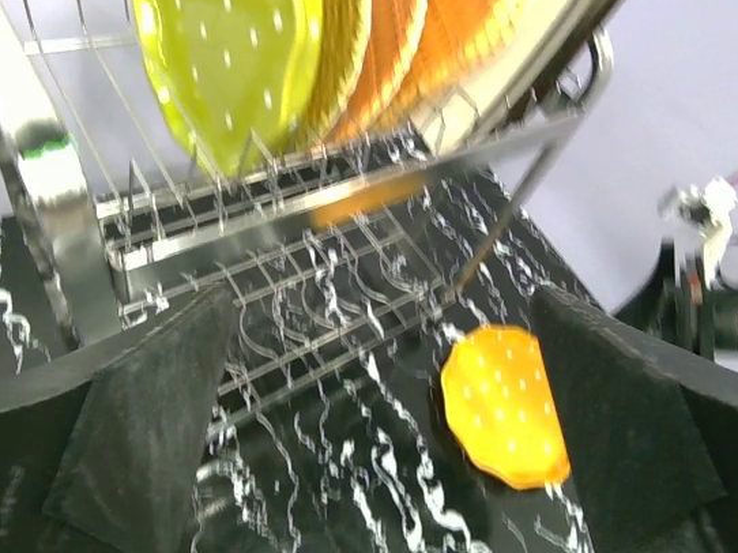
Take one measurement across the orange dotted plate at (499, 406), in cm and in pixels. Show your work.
Real size ≈ 19.2 cm
Edge pixels: (478, 328), (521, 489)
Apparent size = √((521 - 478)² + (489 - 328)²) = 167 px
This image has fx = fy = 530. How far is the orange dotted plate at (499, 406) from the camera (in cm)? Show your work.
Depth = focal length · real size / apparent size = 530 · 19.2 / 167 = 60.9 cm
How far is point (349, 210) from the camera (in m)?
0.312
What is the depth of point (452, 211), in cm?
84.1
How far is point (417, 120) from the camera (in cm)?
37.4
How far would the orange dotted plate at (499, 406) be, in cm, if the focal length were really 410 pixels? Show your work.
Depth = focal length · real size / apparent size = 410 · 19.2 / 167 = 47.1 cm
